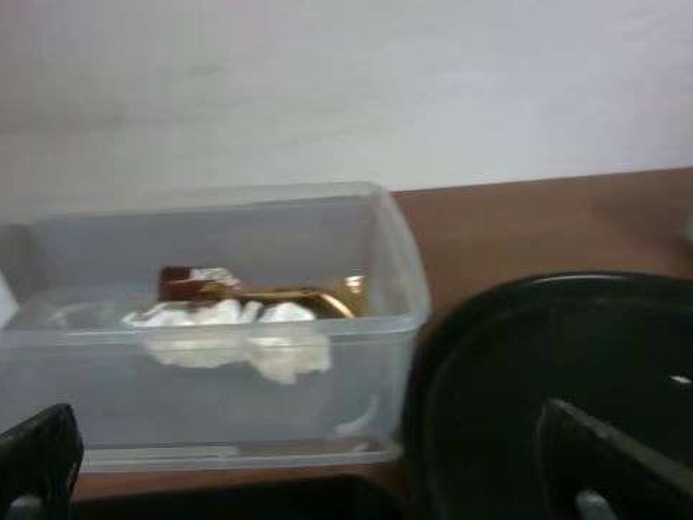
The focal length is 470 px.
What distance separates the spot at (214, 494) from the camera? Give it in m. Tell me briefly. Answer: Measured from the camera, the spot at (214, 494) is 0.259 m away.
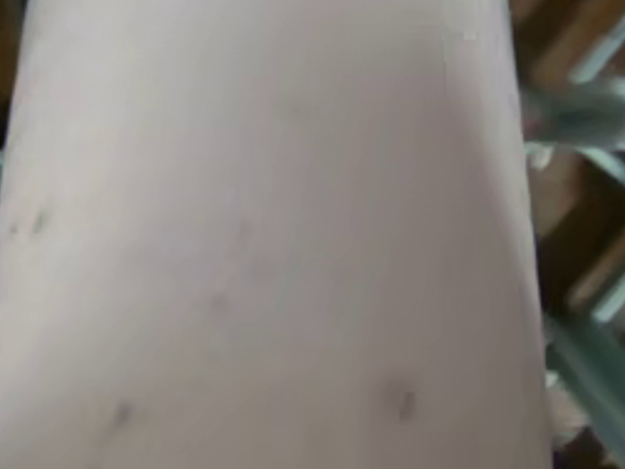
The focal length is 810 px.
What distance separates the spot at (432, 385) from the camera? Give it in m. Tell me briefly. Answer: Measured from the camera, the spot at (432, 385) is 0.076 m away.
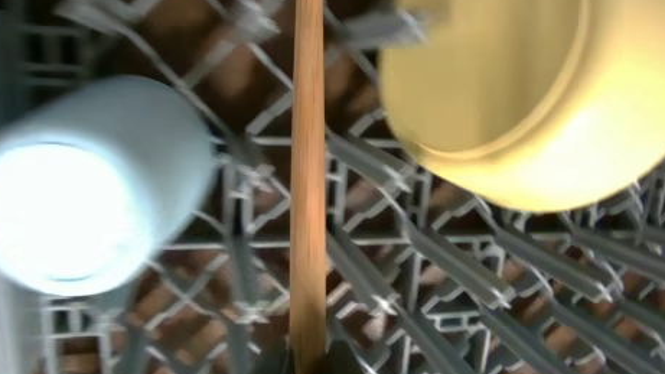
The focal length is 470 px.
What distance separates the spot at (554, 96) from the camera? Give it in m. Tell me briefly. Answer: Measured from the camera, the spot at (554, 96) is 0.146 m away.
